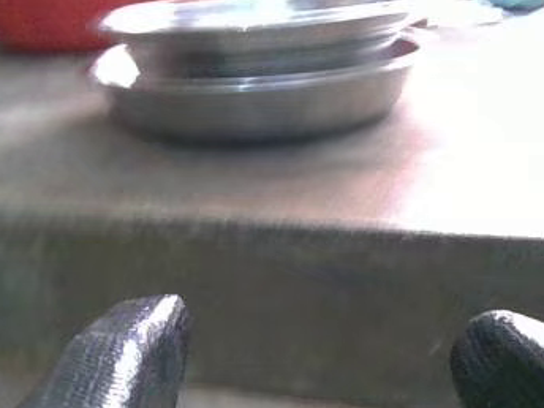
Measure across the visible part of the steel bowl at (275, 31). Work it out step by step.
Physical span ≈ 12.3 cm
Edge pixels: (129, 46), (415, 18)
Span in pixels = √((415 − 129)² + (46 − 18)²) = 287 px
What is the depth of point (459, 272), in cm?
20.1
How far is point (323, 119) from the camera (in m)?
0.273
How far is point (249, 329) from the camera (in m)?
0.235
